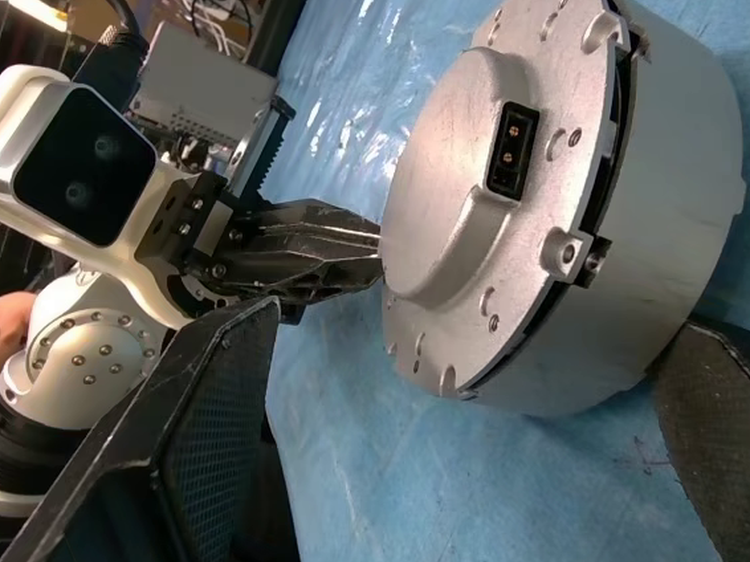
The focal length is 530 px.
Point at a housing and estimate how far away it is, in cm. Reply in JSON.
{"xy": [577, 206], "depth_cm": 7.2}
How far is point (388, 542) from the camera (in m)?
0.161
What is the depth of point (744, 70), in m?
0.109
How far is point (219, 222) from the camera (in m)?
0.180
